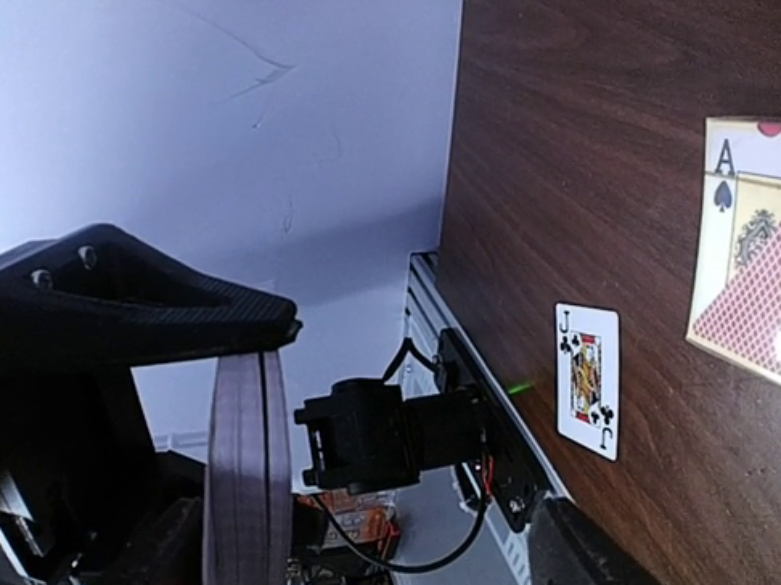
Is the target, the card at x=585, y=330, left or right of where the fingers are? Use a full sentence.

Horizontally, the card at x=585, y=330 is offset from the gripper to the right.

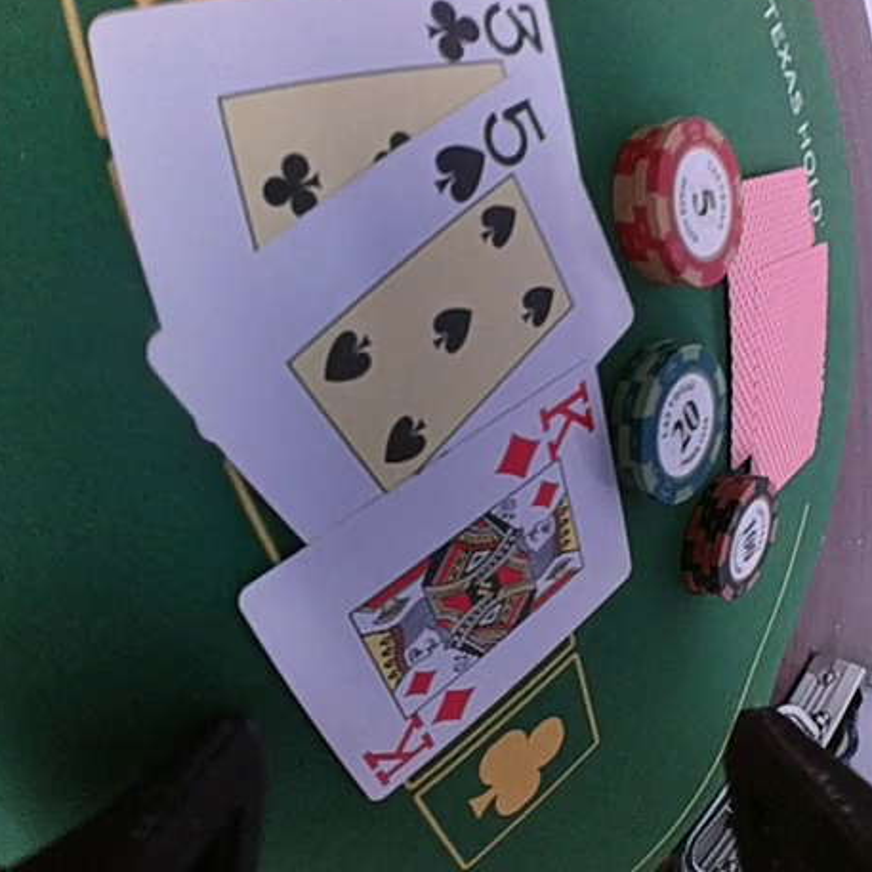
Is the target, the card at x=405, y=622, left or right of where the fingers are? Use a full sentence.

Horizontally, the card at x=405, y=622 is offset from the gripper to the left.

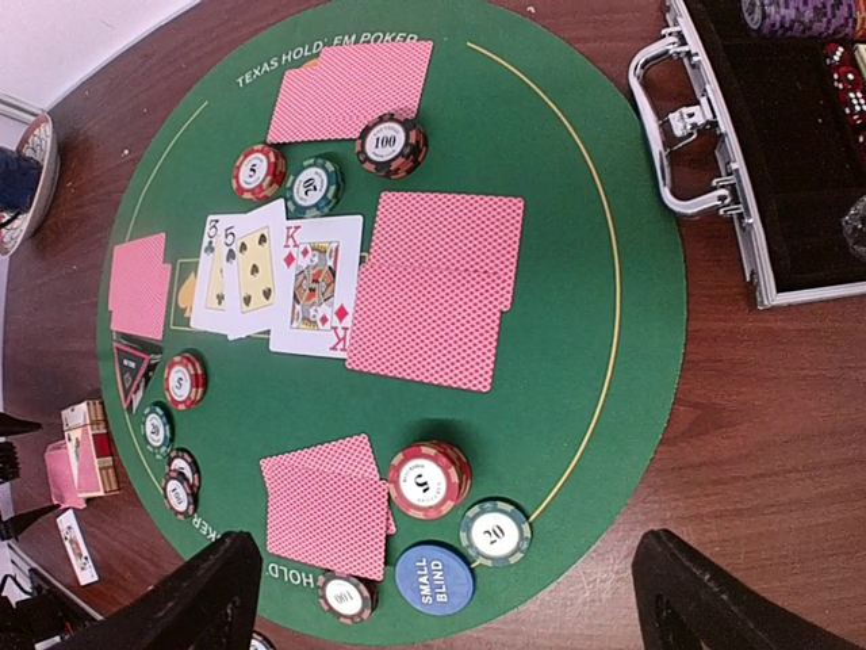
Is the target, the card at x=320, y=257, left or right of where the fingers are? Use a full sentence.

Horizontally, the card at x=320, y=257 is offset from the gripper to the left.

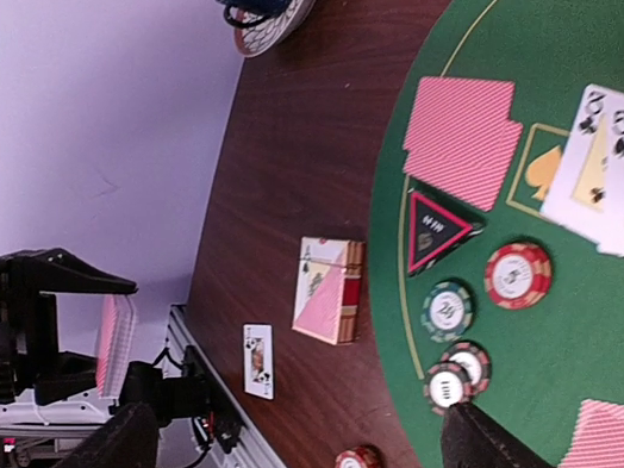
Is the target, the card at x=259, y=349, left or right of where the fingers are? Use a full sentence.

Horizontally, the card at x=259, y=349 is offset from the gripper to the left.

